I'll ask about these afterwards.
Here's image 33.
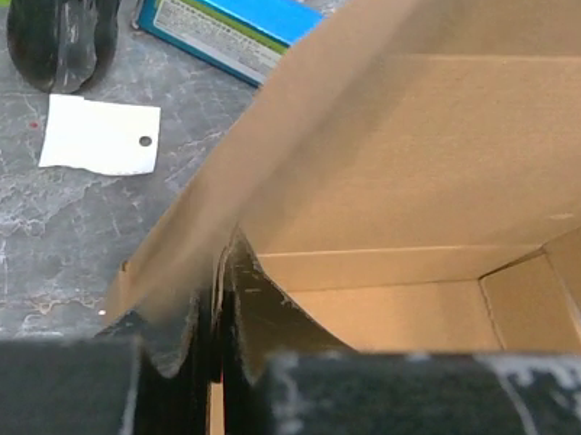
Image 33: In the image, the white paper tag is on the left.
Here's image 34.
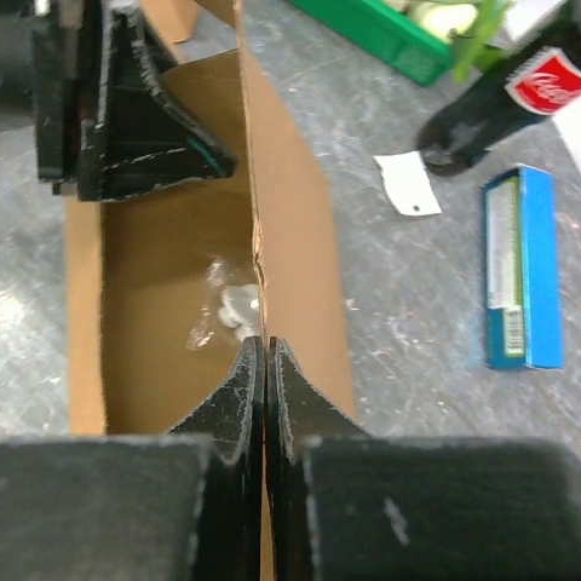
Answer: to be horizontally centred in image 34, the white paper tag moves left.
